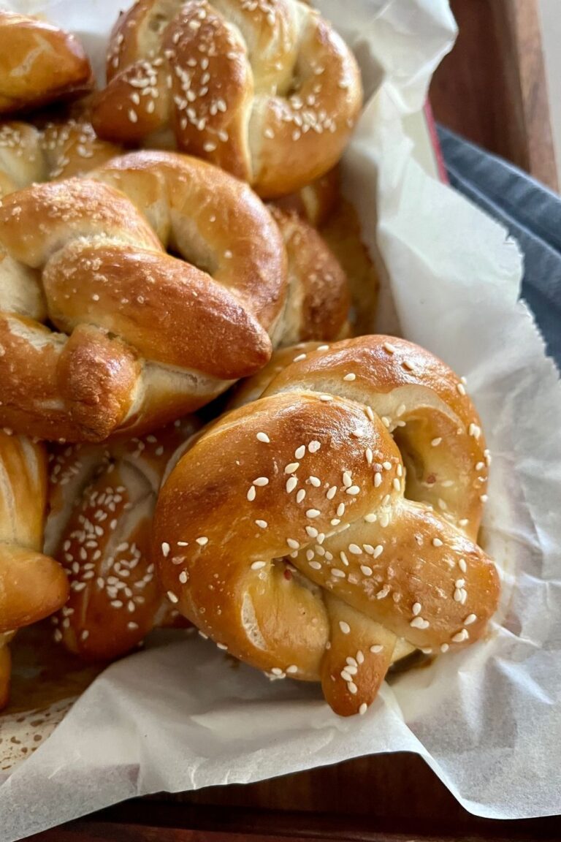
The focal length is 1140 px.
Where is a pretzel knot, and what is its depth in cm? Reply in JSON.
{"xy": [335, 521], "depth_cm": 30.3}
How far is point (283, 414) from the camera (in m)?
0.304
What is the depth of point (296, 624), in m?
0.315
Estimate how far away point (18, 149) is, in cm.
36.2
